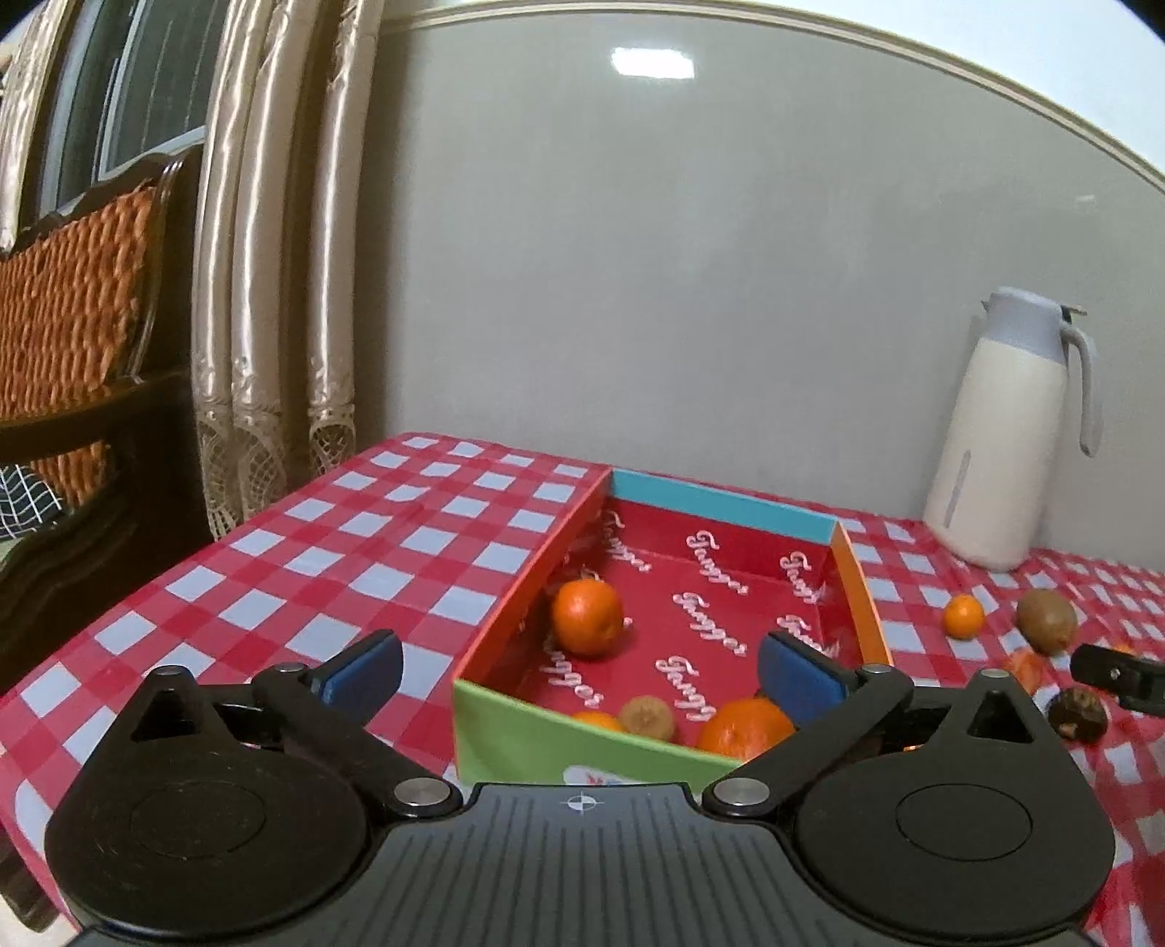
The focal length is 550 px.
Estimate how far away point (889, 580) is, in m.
0.38
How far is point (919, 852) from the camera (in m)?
0.04
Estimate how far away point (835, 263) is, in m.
0.47
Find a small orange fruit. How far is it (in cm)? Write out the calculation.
Location: (584, 610)
Endpoints: (586, 578), (586, 656)
Span in the image = 656 - 578 = 78 px
Physical span ~ 3.9 cm
Distance from the camera = focal length * physical span / span in the image = 550 * 3.9 / 78 = 27.5 cm
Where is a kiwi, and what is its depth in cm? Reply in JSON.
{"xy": [645, 714], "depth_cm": 20.5}
